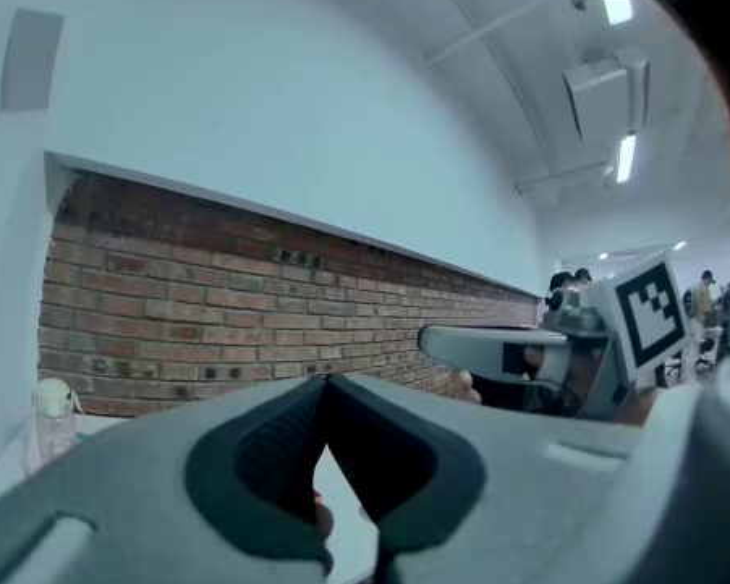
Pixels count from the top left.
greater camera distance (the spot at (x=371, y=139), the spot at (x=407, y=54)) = spot at (x=407, y=54)
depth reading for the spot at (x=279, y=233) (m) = 0.820
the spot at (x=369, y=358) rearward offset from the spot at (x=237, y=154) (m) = 0.583
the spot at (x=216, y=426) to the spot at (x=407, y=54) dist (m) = 2.170
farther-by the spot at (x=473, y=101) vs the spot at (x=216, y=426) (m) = 2.005
